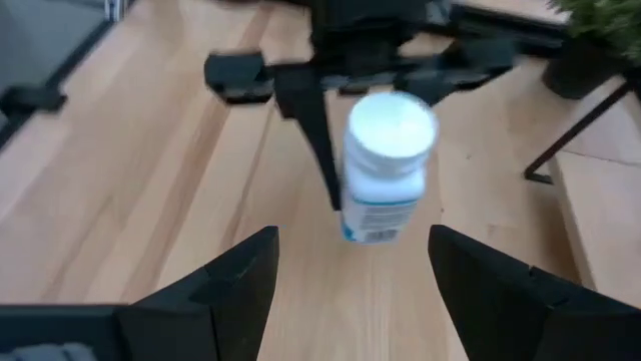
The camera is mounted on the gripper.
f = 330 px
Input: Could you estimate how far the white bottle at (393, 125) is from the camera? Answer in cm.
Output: Roughly 13.8 cm.
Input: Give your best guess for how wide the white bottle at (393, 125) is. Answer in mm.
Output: Roughly 39 mm.
